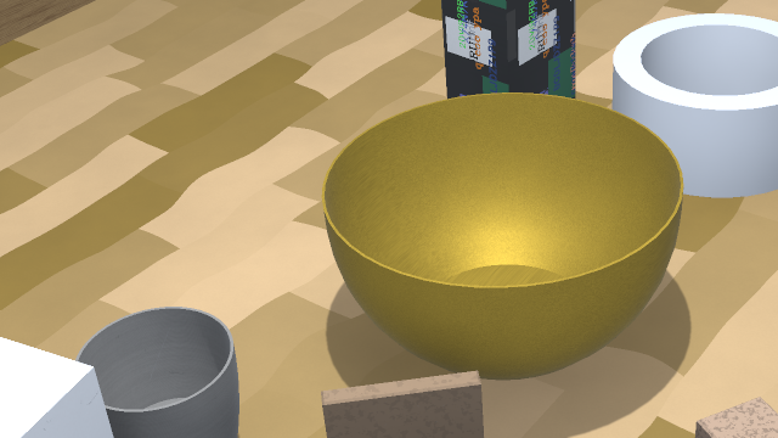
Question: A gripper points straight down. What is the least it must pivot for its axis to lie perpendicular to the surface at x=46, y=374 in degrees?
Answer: 0

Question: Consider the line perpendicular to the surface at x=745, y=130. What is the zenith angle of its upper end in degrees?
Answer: 90

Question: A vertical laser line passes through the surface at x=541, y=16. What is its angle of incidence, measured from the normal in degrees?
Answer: 90

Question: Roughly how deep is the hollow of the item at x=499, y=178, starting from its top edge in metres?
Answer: 0.070

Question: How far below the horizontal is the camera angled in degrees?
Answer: 34

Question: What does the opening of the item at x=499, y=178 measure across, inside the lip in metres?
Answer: 0.138

